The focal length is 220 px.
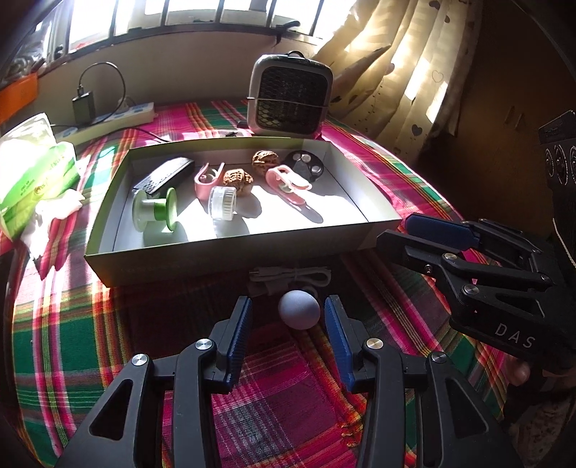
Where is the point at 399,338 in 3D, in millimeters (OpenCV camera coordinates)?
(83, 69, 139)

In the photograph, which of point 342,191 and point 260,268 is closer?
point 260,268

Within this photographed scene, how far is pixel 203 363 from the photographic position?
67mm

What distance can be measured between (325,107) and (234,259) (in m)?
0.267

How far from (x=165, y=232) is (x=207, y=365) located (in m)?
0.124

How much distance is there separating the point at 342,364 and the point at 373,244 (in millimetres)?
135

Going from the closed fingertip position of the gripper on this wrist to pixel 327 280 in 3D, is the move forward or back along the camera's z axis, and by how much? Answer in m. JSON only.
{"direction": "forward", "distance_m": 0.027}

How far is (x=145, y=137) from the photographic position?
26.2 cm

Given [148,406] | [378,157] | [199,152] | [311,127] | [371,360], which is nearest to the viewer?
[148,406]

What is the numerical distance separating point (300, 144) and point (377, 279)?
0.579 feet

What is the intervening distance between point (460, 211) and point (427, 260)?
0.974m

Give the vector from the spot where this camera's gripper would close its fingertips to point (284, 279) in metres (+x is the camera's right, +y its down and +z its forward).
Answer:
(-0.002, -0.012, 0.016)

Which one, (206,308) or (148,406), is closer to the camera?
(148,406)

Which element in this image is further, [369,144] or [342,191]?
[369,144]

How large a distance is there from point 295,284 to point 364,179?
0.437ft

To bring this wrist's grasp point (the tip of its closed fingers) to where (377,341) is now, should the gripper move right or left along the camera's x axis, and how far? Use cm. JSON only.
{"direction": "right", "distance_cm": 3.5}

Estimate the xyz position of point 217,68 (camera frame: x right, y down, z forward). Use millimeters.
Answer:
(-180, -450, 412)

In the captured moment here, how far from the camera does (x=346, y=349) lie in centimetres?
7.5

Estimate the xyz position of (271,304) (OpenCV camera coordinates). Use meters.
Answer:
(-0.011, 0.039, 0.141)

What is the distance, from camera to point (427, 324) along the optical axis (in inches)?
5.94

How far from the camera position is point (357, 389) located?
0.206 feet

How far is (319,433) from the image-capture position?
90 mm

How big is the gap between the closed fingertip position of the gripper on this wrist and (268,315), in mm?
16

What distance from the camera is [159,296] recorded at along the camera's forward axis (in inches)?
4.94

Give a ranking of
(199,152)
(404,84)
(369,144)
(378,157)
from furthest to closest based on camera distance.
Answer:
(404,84) → (369,144) → (378,157) → (199,152)

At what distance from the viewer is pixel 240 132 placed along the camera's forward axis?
0.307m

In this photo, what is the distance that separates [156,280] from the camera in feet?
0.418
